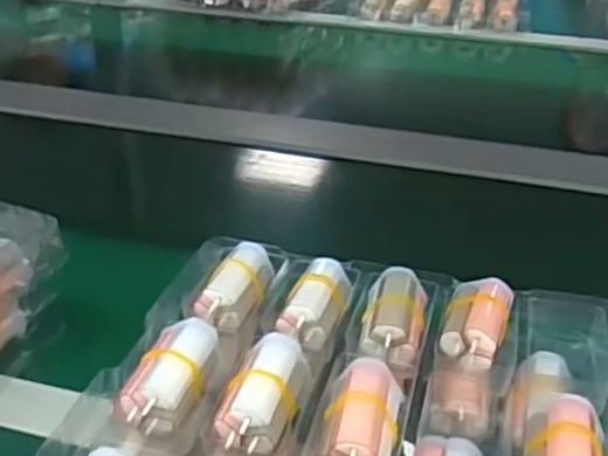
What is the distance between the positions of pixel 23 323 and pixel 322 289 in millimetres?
203

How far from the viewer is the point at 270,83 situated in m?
1.23

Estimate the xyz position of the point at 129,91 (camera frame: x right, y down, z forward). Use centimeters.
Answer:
(-30.4, -23.7, 131.6)

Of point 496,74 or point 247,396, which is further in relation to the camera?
point 496,74

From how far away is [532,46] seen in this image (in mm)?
1107

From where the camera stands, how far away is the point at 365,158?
2.31 meters

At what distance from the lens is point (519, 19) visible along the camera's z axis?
1.11 m

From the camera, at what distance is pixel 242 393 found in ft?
1.23

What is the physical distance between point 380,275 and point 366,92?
2.905 feet

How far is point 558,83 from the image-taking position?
114.2 cm

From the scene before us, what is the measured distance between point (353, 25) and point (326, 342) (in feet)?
2.55

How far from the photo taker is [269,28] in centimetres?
119.5

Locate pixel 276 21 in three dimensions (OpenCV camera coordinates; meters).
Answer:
(-0.043, -0.322, 1.187)

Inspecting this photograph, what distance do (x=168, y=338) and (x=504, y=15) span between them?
2.863 ft

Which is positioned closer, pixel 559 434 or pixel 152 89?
pixel 559 434

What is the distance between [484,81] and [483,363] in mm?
848

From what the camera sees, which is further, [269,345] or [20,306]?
[20,306]

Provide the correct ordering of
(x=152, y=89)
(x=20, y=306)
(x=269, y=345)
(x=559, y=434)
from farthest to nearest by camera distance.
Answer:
(x=152, y=89) > (x=20, y=306) > (x=269, y=345) > (x=559, y=434)

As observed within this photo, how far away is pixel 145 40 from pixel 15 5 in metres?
0.21

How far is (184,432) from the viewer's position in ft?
1.27

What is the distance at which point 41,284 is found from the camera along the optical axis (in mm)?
509

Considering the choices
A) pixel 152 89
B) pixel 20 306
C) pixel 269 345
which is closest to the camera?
pixel 269 345

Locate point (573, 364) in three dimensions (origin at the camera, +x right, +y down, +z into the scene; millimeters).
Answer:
(169, 86, 473)
